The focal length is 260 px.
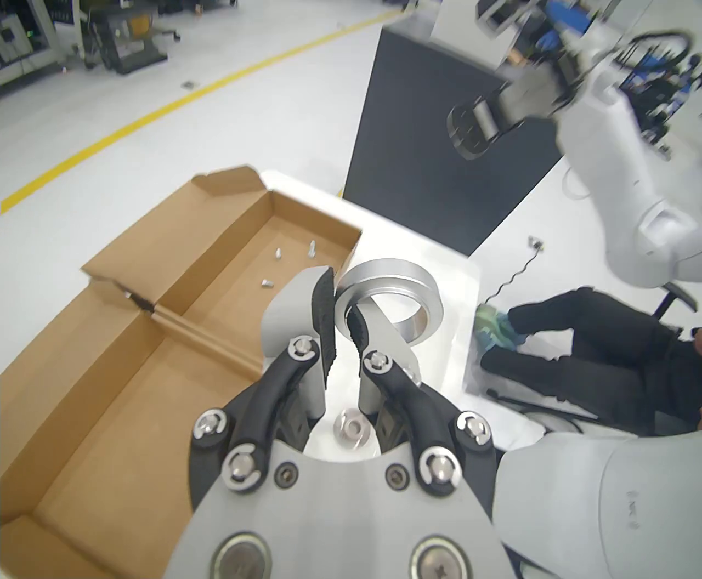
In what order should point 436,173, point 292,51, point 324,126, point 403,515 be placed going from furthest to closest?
point 292,51 → point 324,126 → point 436,173 → point 403,515

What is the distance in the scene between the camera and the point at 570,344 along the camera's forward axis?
142.7cm

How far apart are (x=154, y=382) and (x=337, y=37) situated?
4.538m

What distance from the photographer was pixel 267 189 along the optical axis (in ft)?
1.780

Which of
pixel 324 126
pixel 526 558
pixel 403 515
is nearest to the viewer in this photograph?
pixel 403 515

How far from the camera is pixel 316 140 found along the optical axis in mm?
2016

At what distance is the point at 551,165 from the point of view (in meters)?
0.892

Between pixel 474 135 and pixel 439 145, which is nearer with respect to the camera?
pixel 474 135

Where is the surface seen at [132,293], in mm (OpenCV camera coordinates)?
(-307, 0, 372)

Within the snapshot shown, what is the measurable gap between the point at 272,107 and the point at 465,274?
91.02 inches

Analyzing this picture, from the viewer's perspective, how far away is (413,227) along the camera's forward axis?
1381 millimetres

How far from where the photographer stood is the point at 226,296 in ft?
1.563

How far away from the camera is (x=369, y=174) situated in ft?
4.129

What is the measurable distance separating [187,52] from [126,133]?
144.2 centimetres

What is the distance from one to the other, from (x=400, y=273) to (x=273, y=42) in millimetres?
3994

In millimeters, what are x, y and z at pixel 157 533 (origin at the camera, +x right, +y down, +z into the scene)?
(-229, 298, 297)

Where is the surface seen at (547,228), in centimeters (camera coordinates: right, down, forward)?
(163.0, -51.7, 201.8)

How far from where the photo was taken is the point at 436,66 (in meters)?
0.829

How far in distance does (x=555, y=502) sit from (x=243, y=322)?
52.1 centimetres

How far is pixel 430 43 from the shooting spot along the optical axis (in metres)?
0.800

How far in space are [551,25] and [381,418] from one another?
1.457 ft

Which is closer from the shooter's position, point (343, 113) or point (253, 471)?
point (253, 471)
